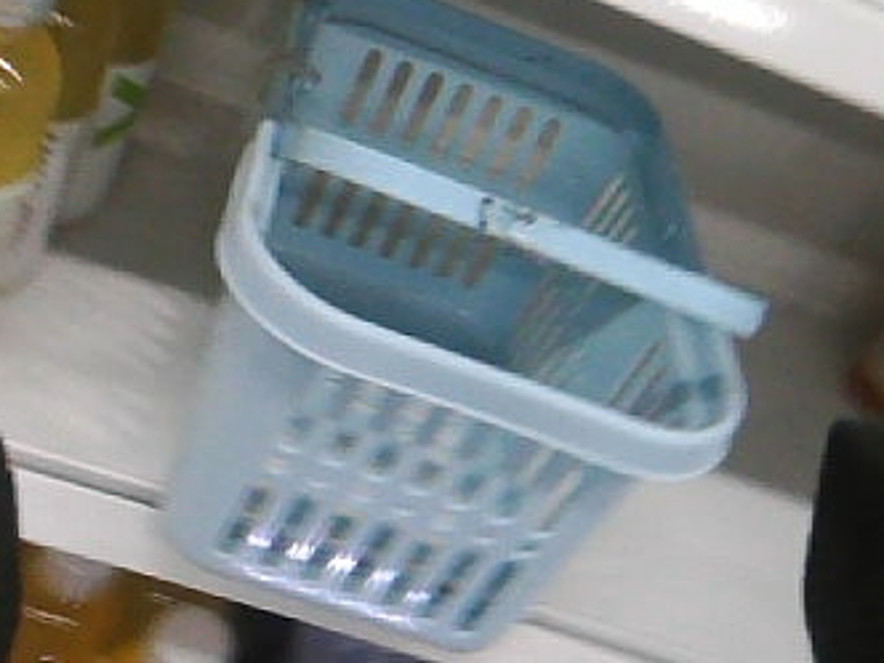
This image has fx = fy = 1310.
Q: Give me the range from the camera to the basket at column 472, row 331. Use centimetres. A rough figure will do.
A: Its depth is about 71 cm.
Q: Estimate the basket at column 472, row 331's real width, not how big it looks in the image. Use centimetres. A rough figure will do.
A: About 19 cm across.
